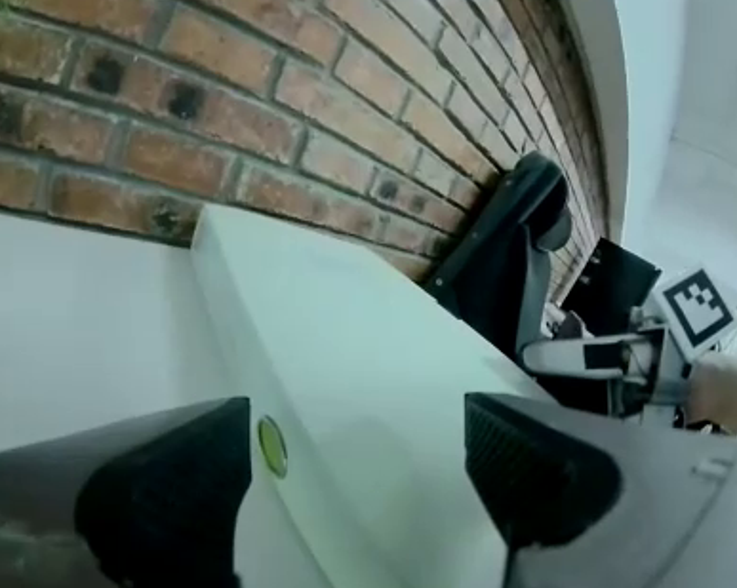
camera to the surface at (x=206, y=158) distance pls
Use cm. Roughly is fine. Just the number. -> 24
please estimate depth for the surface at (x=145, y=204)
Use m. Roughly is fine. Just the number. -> 0.23
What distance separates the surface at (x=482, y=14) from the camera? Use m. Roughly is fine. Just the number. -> 0.31
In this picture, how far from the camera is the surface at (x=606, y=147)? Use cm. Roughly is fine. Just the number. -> 79
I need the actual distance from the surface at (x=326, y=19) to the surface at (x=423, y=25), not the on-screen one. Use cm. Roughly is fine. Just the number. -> 15
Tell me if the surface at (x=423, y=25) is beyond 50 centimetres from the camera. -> No
